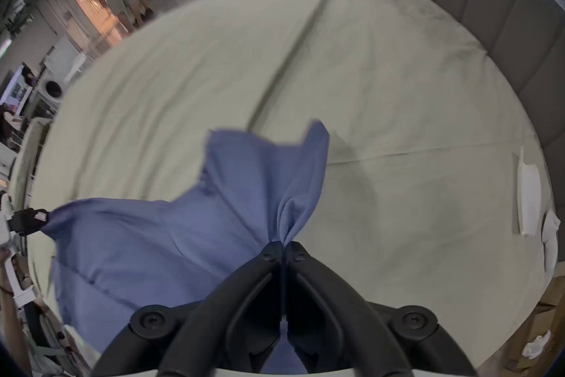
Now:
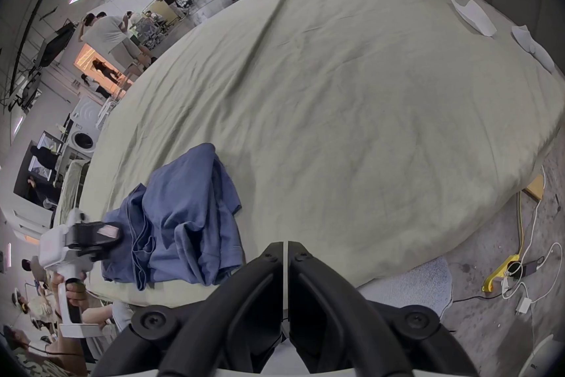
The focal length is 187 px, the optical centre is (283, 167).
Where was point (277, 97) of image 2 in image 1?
hidden
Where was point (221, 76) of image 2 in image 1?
[169, 188]
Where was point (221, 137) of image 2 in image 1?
hidden
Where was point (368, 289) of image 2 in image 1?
out of view
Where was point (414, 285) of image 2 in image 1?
out of view
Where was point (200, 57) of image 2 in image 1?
[158, 93]
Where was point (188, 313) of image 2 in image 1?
on the gripper
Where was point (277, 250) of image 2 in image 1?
on the gripper
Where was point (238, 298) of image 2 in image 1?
on the gripper
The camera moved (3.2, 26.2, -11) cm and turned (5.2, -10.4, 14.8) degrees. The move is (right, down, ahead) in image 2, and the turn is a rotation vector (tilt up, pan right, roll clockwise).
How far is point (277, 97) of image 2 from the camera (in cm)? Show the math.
Same point in image 1: hidden, so can't triangulate
Depth by eye: about 25.1 cm
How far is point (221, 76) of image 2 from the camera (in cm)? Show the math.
Same point in image 1: (169, 188)
Lens distortion: too large to triangulate
Depth by eye: about 33.9 cm
